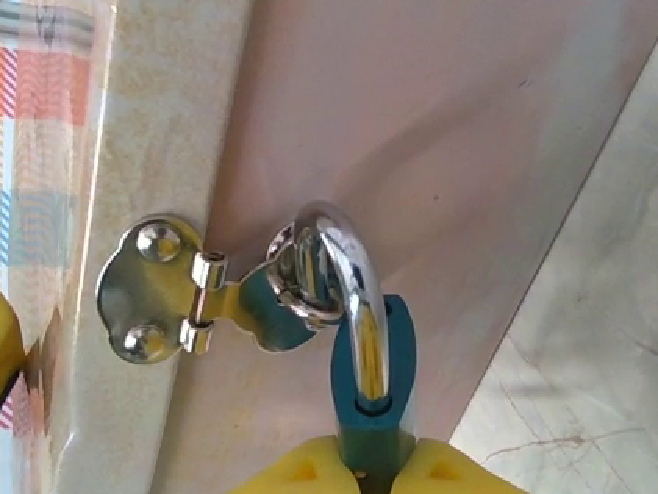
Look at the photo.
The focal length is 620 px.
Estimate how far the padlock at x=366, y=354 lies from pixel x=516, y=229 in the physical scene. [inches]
The real-world distance between pixel x=516, y=229 and the padlock at x=366, y=354 is approximately 1.9 in.
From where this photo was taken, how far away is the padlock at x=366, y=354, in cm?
The padlock at x=366, y=354 lies at roughly 7.9 cm from the camera.
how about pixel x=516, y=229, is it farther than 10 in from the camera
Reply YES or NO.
NO
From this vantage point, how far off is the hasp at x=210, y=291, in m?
The hasp at x=210, y=291 is at a depth of 0.088 m.
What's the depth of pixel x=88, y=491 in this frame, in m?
Seen from the camera, pixel x=88, y=491 lies at a depth of 0.111 m.
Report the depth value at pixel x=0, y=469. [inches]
From the viewpoint of this photo, pixel x=0, y=469 is 26.2 in away.
